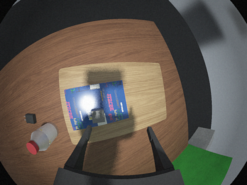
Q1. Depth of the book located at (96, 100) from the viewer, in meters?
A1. 0.252

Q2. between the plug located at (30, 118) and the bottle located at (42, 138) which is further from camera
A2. plug

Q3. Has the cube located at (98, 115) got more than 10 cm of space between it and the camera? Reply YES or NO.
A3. YES

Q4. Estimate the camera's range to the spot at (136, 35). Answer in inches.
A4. 12.9

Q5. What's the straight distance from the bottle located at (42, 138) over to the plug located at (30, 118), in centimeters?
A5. 12.3

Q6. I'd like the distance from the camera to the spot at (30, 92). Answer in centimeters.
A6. 18.0

